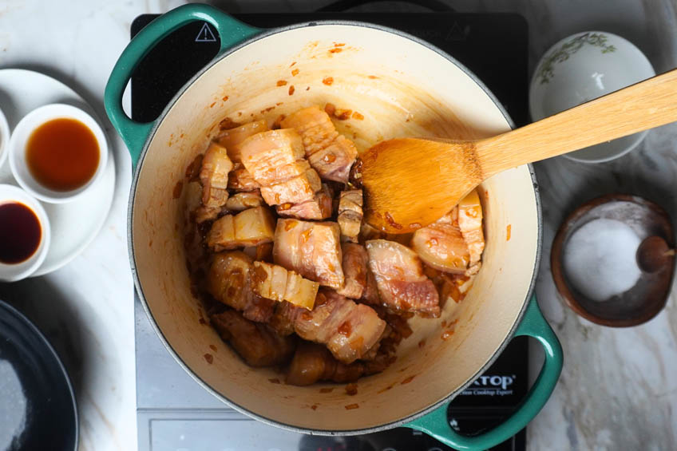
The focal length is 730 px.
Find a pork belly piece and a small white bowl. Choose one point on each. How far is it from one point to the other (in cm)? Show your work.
Pork belly piece: pixel (340, 326), depth: about 46.3 cm
Small white bowl: pixel (588, 82), depth: about 52.3 cm
Difference across the image: about 24.4 cm
Depth difference = 52.3 - 46.3 = 6.0 cm
Straight-line distance = sqrt(difference across the image^2 + depth difference^2) = sqrt(24.4^2 + 6.0^2) = 25.1 cm
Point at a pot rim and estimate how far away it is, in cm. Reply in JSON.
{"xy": [188, 368], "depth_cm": 39.5}
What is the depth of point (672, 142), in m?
0.530
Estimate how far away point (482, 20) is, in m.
0.493
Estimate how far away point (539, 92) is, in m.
0.512
